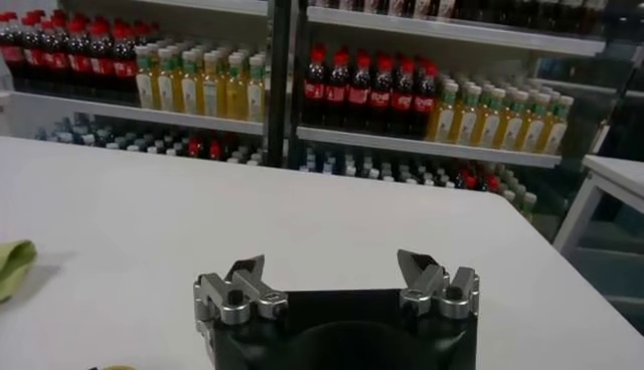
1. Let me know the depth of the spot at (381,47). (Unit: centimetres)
125.0 centimetres
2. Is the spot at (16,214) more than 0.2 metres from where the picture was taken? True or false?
True
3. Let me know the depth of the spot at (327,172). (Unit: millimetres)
1193 millimetres
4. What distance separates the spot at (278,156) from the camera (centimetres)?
104.5 centimetres
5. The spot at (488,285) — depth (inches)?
15.8 inches
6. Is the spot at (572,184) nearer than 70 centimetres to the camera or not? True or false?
False
